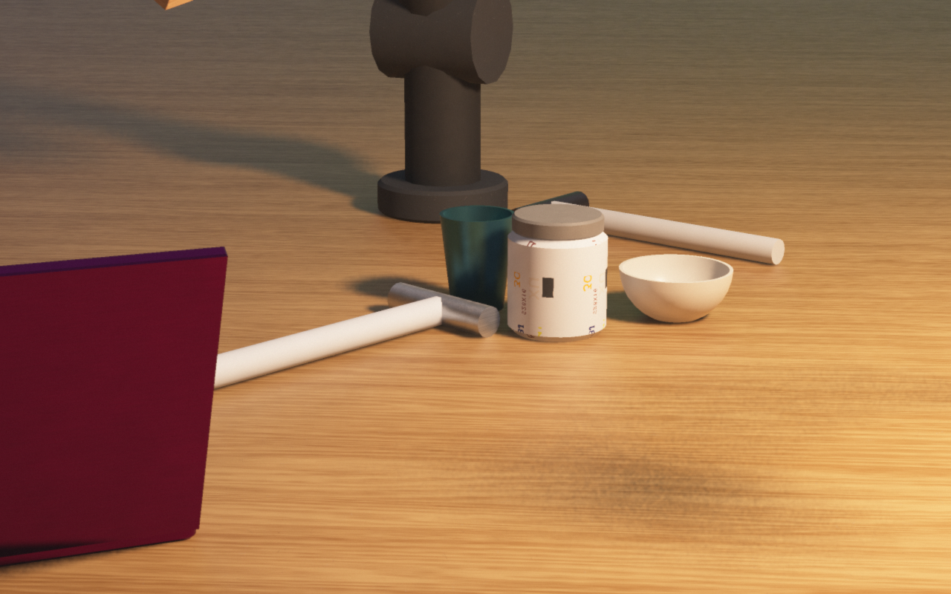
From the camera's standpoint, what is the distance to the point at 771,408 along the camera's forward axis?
4.316ft

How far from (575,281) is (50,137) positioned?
1144 millimetres

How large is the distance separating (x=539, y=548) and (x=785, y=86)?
186.8cm

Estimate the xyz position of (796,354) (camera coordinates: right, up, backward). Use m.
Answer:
(0.260, -0.047, -1.445)

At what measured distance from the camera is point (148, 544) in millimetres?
1071

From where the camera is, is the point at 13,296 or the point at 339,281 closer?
the point at 13,296

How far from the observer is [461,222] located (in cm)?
153.0

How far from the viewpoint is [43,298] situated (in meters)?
0.91

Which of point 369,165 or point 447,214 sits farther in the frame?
point 369,165

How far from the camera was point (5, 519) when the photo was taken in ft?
3.34

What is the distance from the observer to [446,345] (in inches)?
57.79

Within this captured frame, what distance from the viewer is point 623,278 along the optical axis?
1.53m

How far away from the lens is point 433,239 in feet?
5.99

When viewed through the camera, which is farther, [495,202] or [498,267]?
[495,202]

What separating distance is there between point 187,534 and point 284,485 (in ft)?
0.34

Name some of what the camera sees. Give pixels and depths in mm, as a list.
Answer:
- cup (477, 252): 1537 mm
- bowl (675, 295): 1500 mm

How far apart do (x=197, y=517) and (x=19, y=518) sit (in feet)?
0.35

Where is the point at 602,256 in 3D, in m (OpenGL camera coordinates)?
(0.105, 0.034, -1.474)
